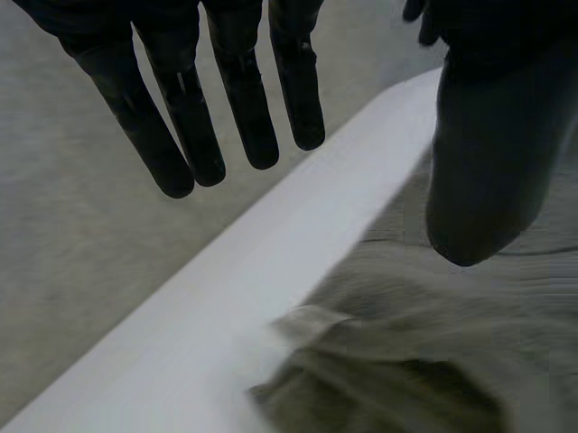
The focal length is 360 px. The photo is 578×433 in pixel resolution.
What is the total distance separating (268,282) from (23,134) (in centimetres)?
42.0

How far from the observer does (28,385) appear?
512 mm

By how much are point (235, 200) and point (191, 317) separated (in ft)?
0.948

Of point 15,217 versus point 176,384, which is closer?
point 176,384

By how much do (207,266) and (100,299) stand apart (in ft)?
0.584

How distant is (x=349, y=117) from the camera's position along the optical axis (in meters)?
0.862

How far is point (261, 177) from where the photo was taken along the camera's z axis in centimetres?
72.4

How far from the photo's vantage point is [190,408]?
315 millimetres

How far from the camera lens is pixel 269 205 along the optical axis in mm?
648

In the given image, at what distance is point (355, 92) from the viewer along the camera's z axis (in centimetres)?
87.4

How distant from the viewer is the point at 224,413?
0.935 ft

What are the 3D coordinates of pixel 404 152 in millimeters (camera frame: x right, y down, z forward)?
(161, -94, 498)

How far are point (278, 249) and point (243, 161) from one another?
286mm

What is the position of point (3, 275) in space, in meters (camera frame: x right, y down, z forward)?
(-0.405, 0.079, 0.497)

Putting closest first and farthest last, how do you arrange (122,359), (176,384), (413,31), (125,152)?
(176,384) < (122,359) < (125,152) < (413,31)

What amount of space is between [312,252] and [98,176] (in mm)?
378

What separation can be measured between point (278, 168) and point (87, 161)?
0.353m

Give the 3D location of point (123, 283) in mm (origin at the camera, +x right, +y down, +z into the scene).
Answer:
(-275, 106, 582)

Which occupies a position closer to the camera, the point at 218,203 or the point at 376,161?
the point at 376,161

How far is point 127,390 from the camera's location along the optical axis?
0.398m

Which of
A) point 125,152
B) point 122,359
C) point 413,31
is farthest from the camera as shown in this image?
point 413,31

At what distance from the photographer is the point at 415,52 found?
1006mm
